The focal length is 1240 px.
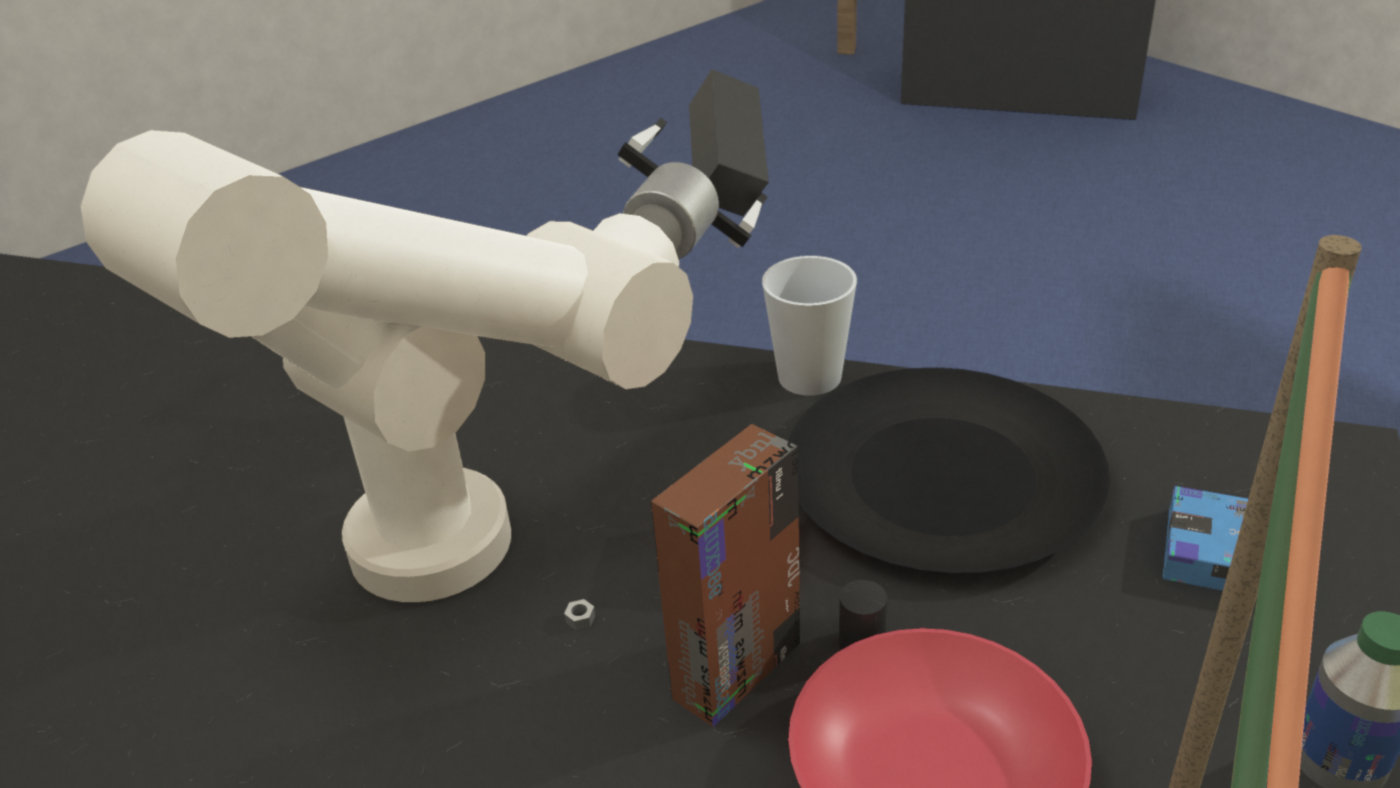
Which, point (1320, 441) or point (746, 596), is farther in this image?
point (746, 596)

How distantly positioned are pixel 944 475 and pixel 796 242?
214.1 centimetres

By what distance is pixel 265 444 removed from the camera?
3.649ft

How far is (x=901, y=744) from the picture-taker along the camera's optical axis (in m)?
0.808

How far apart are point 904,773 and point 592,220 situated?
2607mm

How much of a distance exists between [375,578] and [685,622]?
0.905 feet

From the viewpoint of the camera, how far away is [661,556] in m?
0.768

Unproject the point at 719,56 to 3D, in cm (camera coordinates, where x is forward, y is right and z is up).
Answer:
(413.7, 6.5, 112.8)

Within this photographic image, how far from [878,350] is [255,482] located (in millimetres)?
1826

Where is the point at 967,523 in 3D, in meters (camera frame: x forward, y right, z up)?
(0.972, 0.210, -0.102)

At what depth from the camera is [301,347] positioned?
0.790 m

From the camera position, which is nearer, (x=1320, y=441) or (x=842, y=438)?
(x=1320, y=441)

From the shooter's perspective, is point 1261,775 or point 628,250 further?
point 628,250

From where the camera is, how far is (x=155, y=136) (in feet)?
2.419

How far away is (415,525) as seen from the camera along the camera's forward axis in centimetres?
92.7

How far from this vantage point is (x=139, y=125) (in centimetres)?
329.3

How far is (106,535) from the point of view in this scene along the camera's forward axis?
102.5cm
